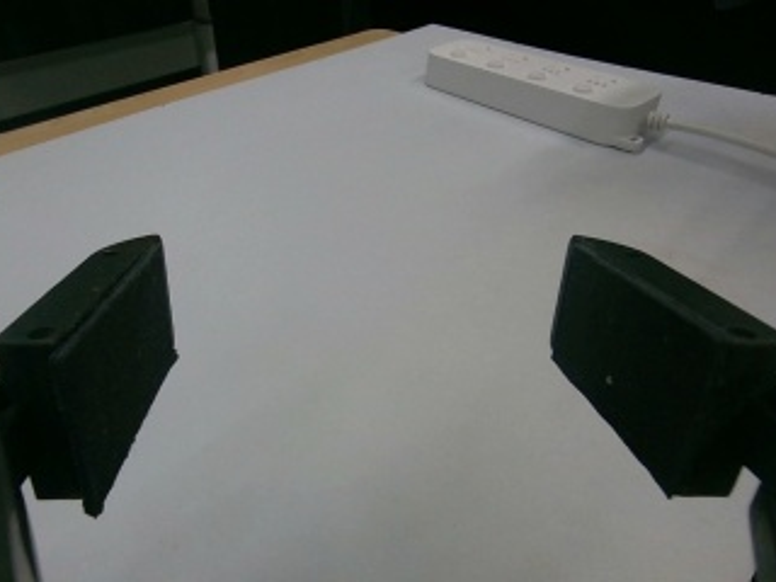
the power strip distance from viewpoint = 444 mm.
the power strip tip-to-tip length = 204 mm.
